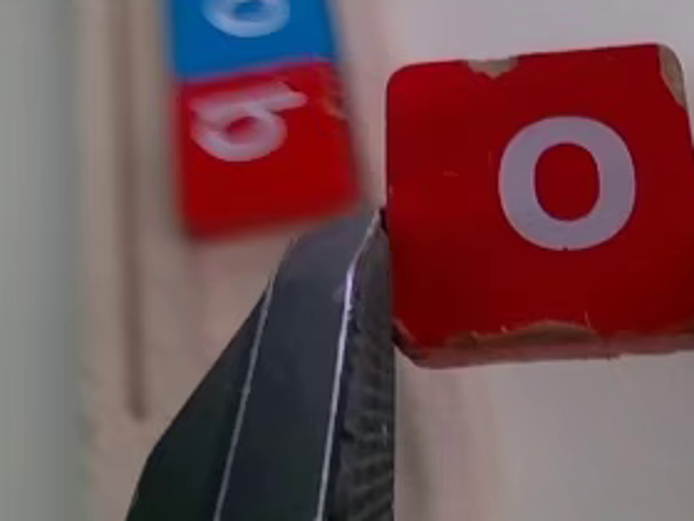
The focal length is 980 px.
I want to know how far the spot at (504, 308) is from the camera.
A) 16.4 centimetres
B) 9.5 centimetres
B
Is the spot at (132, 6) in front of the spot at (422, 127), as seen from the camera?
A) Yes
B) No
B
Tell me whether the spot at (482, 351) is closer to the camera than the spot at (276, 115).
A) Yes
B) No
A
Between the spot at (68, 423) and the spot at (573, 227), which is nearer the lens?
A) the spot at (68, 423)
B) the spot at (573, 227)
B
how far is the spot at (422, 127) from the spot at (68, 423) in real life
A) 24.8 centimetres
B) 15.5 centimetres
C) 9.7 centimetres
C
